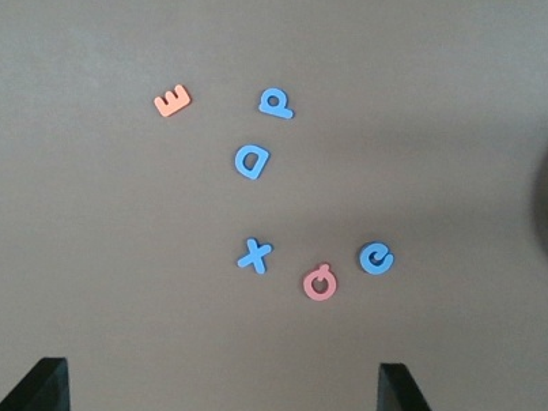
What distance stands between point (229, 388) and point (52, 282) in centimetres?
21.8

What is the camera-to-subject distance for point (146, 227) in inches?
21.08

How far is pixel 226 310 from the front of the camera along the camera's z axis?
0.553 meters

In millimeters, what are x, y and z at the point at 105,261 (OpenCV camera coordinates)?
(-174, 58, 541)

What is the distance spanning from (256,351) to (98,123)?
28.6 centimetres

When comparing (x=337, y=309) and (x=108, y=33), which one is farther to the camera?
(x=337, y=309)

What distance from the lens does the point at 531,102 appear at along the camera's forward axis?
0.519 meters

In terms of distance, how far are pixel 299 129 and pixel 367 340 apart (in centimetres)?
23.3

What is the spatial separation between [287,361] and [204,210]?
0.603 feet

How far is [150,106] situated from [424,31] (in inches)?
10.87

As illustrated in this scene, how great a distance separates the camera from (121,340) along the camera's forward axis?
55.7 cm

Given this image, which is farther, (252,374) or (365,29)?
(252,374)

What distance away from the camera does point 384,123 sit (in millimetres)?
520

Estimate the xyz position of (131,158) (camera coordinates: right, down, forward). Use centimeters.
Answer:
(-14.3, -4.7, 52.2)

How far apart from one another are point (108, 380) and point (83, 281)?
0.371ft

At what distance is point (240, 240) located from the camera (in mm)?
540

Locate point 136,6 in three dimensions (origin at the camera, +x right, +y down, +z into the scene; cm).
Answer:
(-13.2, -19.1, 49.5)

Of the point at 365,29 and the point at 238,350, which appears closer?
the point at 365,29

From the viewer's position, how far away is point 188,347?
560 mm

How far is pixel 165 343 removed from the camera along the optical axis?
559 mm

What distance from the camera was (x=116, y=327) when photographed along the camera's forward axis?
555 millimetres
